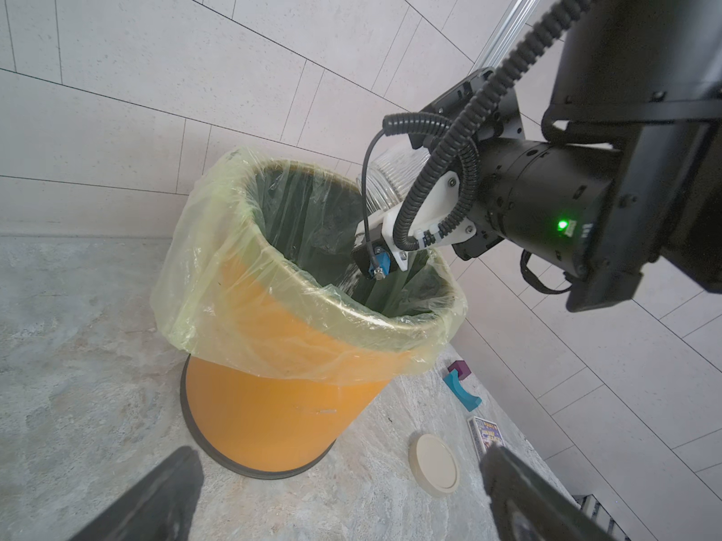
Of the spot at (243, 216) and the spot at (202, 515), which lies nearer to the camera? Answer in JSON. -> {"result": "spot at (243, 216)"}
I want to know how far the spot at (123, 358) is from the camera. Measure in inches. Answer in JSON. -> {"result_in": 13.6}
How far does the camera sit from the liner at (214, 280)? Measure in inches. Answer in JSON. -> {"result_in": 8.3}
